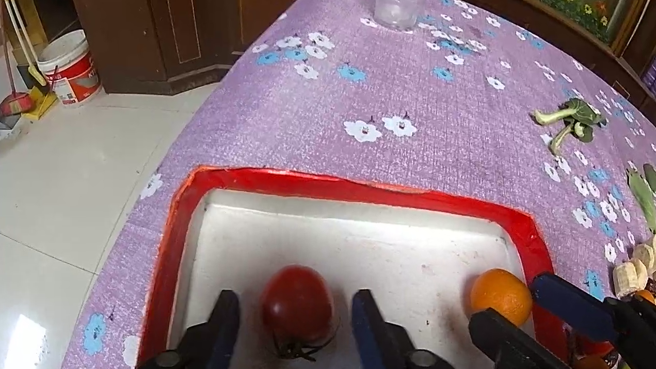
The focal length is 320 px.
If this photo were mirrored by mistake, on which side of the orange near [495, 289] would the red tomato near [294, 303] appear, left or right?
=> Right.
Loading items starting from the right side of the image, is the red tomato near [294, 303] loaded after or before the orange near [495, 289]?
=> After.
